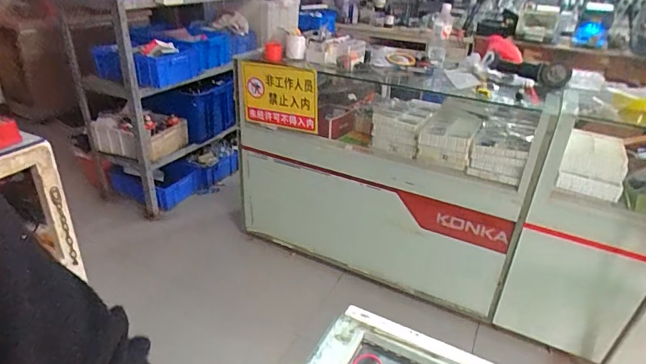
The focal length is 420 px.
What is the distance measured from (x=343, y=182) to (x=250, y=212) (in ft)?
1.870

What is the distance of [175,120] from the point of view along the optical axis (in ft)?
6.985

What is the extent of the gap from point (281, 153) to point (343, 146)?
0.939 feet

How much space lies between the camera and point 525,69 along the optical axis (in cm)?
141.1

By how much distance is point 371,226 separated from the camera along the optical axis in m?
1.672

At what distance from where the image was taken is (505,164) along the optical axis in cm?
130.6

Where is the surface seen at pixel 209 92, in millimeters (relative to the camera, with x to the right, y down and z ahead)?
(-598, -469, 2210)

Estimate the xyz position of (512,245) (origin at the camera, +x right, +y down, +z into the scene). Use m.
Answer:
(0.643, 0.217, 1.426)

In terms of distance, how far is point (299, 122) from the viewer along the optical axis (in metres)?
1.585

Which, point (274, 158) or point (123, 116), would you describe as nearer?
point (274, 158)

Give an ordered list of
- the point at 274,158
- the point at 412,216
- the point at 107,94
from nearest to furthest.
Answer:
1. the point at 412,216
2. the point at 274,158
3. the point at 107,94

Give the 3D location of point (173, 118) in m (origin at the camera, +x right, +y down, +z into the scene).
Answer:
(-0.758, -0.319, 2.125)

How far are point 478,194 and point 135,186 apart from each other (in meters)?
1.639

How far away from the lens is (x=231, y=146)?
2.445 metres

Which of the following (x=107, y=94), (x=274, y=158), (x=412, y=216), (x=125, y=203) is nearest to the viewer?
(x=412, y=216)

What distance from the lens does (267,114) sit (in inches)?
65.13

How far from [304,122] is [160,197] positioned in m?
0.979

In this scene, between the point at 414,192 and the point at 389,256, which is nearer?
the point at 414,192

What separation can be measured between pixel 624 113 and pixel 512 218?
0.439 meters

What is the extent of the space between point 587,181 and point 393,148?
1.958 feet

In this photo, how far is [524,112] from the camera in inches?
56.13

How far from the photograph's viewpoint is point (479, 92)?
4.420 ft

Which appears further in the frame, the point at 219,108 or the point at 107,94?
the point at 219,108
